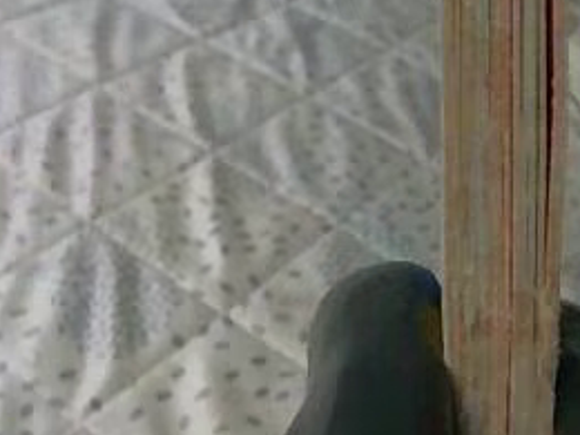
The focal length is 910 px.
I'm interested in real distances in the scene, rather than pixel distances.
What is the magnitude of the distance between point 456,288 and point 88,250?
1.549ft

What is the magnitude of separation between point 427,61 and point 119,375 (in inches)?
14.57

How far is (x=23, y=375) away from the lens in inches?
18.14

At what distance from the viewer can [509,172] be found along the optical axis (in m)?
0.071

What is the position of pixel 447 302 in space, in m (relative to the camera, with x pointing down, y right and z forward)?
(0.007, 0.013, 0.072)

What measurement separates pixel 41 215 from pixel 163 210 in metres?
0.069

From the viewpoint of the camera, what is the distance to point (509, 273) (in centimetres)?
7.0

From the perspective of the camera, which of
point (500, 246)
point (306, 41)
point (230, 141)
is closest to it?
point (500, 246)

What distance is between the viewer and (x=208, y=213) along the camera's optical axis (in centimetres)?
55.6

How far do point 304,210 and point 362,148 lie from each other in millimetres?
80

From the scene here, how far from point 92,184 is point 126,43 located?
0.504 feet

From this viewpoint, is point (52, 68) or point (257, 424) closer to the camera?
point (257, 424)

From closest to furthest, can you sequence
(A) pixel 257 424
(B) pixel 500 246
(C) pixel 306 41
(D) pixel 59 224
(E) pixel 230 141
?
(B) pixel 500 246 < (A) pixel 257 424 < (D) pixel 59 224 < (E) pixel 230 141 < (C) pixel 306 41

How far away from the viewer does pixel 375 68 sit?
0.691 metres

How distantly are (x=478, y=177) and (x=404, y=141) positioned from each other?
1.851 feet

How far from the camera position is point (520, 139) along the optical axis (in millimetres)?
71

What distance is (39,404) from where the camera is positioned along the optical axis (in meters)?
0.449

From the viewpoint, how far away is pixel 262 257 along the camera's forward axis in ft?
1.752

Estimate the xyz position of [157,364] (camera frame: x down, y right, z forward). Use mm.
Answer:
(76, -68, 472)

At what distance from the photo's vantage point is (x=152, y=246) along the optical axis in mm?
532

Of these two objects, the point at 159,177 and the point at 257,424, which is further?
the point at 159,177

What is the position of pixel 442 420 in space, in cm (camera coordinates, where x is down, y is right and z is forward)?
(1.5, 1.1, 6.6)
